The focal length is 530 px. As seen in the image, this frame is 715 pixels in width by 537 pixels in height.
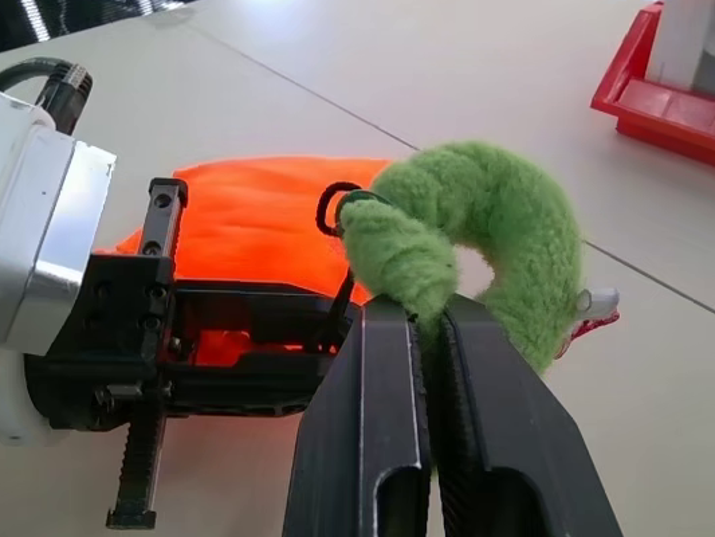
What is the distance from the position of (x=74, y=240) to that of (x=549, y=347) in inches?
3.97

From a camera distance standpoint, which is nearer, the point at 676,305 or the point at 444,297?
the point at 444,297

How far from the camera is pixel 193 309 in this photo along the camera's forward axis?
0.182 m

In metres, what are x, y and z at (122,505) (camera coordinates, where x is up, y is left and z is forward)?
(-0.069, 0.068, 0.152)

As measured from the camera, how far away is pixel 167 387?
0.513 feet

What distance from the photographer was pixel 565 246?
108mm

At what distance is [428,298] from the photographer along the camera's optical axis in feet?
0.290

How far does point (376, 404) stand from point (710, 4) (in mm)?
369

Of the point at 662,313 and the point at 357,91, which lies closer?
the point at 662,313

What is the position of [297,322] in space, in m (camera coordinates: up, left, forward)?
(-0.019, 0.021, 0.185)

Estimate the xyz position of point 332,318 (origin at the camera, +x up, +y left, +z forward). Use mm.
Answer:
(-17, 9, 180)

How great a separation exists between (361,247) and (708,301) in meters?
0.235

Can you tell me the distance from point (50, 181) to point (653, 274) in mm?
275

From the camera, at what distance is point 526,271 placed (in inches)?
4.15

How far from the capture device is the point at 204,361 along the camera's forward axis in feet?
0.628

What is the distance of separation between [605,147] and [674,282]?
13.8 cm

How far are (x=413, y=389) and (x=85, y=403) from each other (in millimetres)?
121

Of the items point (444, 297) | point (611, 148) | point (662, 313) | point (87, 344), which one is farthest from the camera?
point (611, 148)

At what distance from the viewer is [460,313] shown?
0.278ft

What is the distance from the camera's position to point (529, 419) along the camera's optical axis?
2.48 inches

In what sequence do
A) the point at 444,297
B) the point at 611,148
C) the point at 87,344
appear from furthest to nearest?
the point at 611,148 → the point at 87,344 → the point at 444,297

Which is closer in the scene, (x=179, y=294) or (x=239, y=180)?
(x=179, y=294)

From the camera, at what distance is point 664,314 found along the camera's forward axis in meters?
0.255
